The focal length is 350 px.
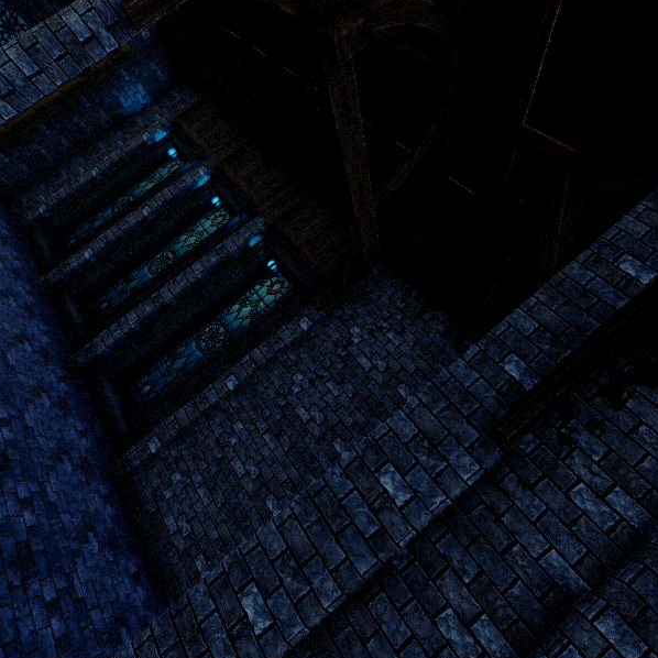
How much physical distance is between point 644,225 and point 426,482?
3.25 metres

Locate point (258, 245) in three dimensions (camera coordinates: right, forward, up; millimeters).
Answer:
(-1782, 8935, 2095)

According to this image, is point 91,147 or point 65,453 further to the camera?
point 91,147

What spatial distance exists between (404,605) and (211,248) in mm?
8562

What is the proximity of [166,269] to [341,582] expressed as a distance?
845 centimetres

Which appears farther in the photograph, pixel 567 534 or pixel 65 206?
pixel 65 206

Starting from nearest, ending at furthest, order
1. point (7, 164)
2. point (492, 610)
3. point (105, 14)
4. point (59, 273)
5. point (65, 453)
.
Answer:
point (492, 610), point (105, 14), point (65, 453), point (59, 273), point (7, 164)

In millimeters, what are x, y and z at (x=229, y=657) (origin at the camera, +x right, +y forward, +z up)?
(-776, 2753, -2571)

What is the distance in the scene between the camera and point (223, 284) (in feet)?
28.5

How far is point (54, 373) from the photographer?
25.5 ft

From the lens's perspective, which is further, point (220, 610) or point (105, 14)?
point (105, 14)

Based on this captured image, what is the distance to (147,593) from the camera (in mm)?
5851

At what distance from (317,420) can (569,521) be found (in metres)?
4.40

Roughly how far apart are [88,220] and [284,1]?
1014 centimetres

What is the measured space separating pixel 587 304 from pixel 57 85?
23.0 feet

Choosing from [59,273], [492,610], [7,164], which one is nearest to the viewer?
[492,610]

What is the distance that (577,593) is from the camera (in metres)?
2.66

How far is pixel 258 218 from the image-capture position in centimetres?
893

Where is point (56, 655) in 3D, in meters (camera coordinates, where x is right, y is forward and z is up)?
(-3.22, 4.20, -3.87)

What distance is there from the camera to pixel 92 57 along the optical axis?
16.0ft

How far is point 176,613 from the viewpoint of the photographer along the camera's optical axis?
2.96 metres

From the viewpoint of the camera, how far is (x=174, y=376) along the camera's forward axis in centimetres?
824

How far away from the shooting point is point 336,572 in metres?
2.82
